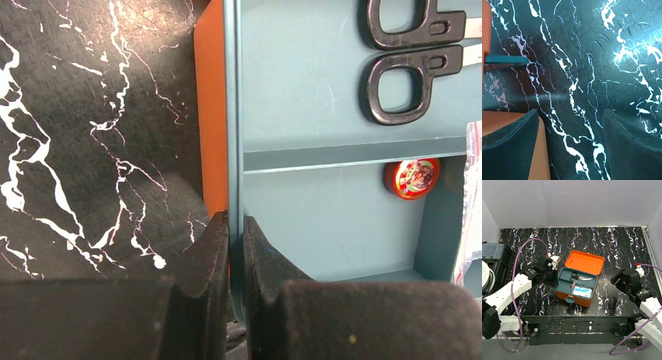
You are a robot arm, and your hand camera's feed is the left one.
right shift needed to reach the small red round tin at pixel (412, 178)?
yes
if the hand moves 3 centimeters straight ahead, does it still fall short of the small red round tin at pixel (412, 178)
yes
